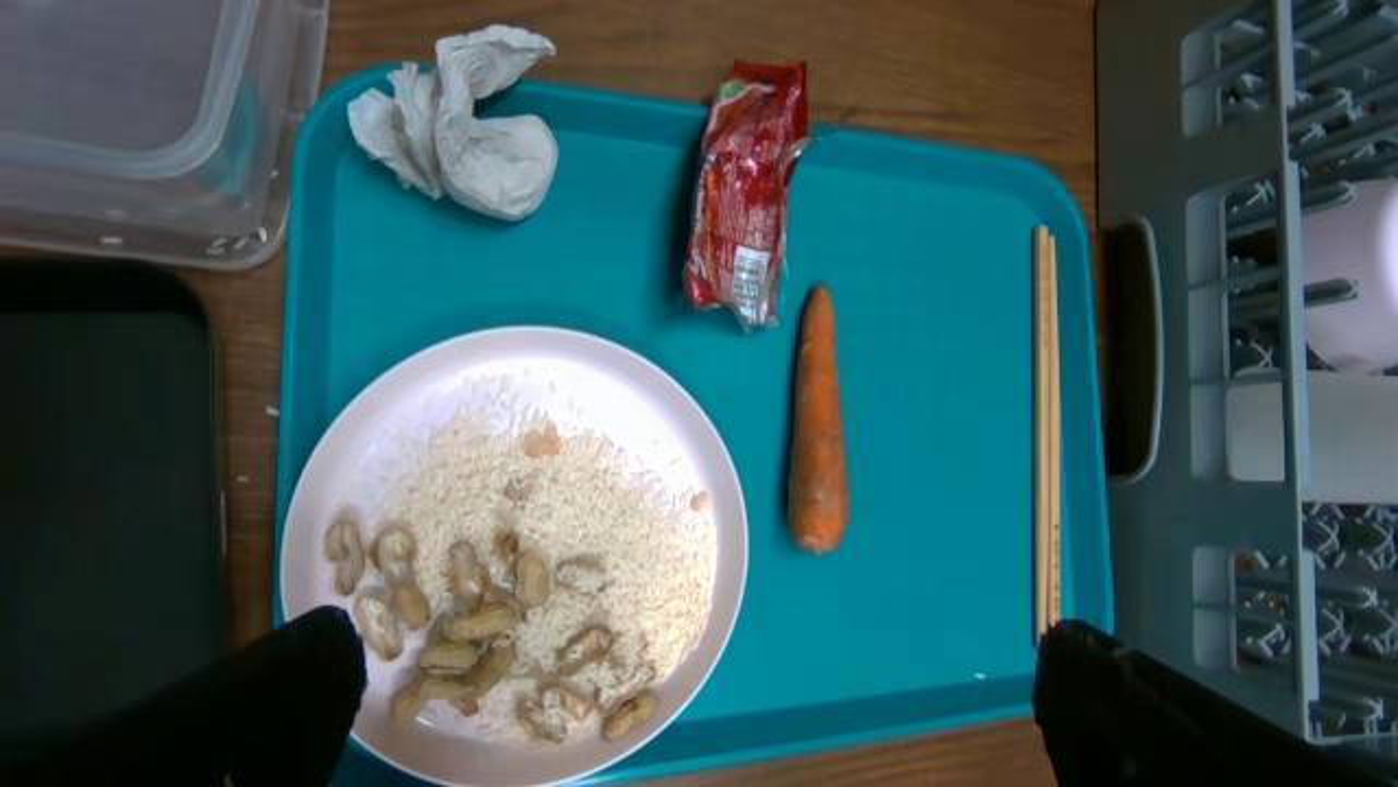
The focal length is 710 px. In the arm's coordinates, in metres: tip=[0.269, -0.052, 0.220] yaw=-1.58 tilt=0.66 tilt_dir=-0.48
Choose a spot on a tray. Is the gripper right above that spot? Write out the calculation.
Tray: at (881, 648)
Going straight down, the gripper lands at: (526, 531)
Error right in the image: about 0.180 m
Error up in the image: about -0.062 m
Image right, in the arm's axes = (cos(yaw), sin(yaw)) = (cos(-1.58), sin(-1.58)) = (-0.009, -1.000)
Image up, in the arm's axes = (-sin(yaw), cos(yaw)) = (1.000, -0.009)
Move = error right * image right + error up * image up = 0.180 * (-0.009, -1.000) + (-0.062) * (1.000, -0.009) = (-0.064, -0.179) m
New position = tip + move = (0.269, -0.052) + (-0.064, -0.179) = (0.205, -0.231) m
Distance to move = sqrt((-0.064)^2 + (-0.179)^2) = 0.190 m
Lined up (within 0.02 m)? 0.190 >= 0.02, so no
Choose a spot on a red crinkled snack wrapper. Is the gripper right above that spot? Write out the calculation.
Red crinkled snack wrapper: at (759, 127)
Going straight down, the gripper lands at: (526, 531)
Error right in the image: about 0.099 m
Error up in the image: about 0.189 m
Image right, in the arm's axes = (cos(yaw), sin(yaw)) = (cos(-1.58), sin(-1.58)) = (-0.009, -1.000)
Image up, in the arm's axes = (-sin(yaw), cos(yaw)) = (1.000, -0.009)
Move = error right * image right + error up * image up = 0.099 * (-0.009, -1.000) + 0.189 * (1.000, -0.009) = (0.188, -0.101) m
New position = tip + move = (0.269, -0.052) + (0.188, -0.101) = (0.457, -0.153) m
Distance to move = sqrt(0.188^2 + (-0.101)^2) = 0.213 m
Lined up (within 0.02 m)? 0.213 >= 0.02, so no
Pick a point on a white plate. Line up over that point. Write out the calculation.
White plate: at (603, 392)
Going straight down, the gripper lands at: (526, 531)
Error right in the image: about 0.031 m
Error up in the image: about 0.060 m
Image right, in the arm's axes = (cos(yaw), sin(yaw)) = (cos(-1.58), sin(-1.58)) = (-0.009, -1.000)
Image up, in the arm's axes = (-sin(yaw), cos(yaw)) = (1.000, -0.009)
Move = error right * image right + error up * image up = 0.031 * (-0.009, -1.000) + 0.060 * (1.000, -0.009) = (0.060, -0.032) m
New position = tip + move = (0.269, -0.052) + (0.060, -0.032) = (0.329, -0.084) m
Distance to move = sqrt(0.060^2 + (-0.032)^2) = 0.068 m
Lined up before moving (within 0.02 m)? 0.068 >= 0.02, so no
